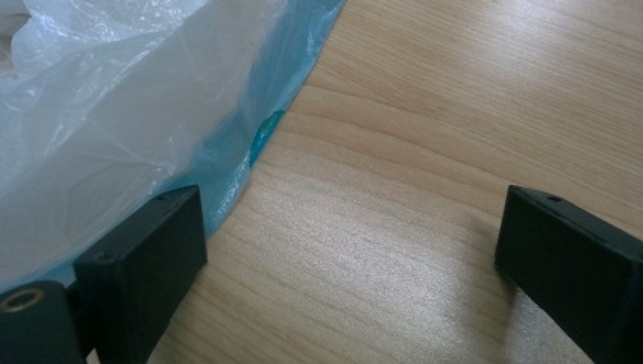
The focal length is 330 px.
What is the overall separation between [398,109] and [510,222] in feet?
0.20

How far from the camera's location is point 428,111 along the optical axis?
0.13 m

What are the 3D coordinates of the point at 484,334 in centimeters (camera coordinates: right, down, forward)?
(4.7, 4.4, 9.4)

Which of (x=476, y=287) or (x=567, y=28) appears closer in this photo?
(x=476, y=287)

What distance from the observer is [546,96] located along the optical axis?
0.427ft

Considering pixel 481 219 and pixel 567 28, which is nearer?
pixel 481 219

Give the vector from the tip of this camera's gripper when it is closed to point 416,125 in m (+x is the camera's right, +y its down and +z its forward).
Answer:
(0.027, -0.028, 0.011)

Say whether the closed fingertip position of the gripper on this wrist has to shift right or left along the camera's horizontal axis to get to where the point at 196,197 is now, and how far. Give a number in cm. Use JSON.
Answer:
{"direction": "left", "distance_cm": 4.0}

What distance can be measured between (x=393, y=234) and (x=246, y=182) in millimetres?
50

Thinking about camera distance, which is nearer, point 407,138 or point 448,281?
point 448,281

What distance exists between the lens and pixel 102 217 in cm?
8.7

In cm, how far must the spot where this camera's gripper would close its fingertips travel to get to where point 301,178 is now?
1.7

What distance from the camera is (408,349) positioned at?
0.09 metres

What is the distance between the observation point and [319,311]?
0.317 ft

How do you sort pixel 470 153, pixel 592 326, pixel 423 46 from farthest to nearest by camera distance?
1. pixel 423 46
2. pixel 470 153
3. pixel 592 326

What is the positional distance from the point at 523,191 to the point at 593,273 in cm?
2.3

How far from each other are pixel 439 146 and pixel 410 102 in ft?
0.07

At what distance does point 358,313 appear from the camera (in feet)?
0.32

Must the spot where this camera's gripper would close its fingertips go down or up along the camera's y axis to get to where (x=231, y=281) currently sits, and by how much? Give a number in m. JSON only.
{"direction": "down", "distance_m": 0.024}

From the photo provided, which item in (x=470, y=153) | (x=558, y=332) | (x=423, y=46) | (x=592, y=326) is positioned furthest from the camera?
(x=423, y=46)

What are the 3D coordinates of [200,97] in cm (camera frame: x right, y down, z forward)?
(-3.6, -2.5, 9.8)

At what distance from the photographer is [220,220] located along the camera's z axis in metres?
0.10

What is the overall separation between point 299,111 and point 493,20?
10.2cm

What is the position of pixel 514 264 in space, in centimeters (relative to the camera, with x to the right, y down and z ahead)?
(4.9, 2.1, 8.3)

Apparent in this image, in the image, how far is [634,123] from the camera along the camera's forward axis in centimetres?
12.4

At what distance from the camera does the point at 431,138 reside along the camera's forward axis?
121 mm
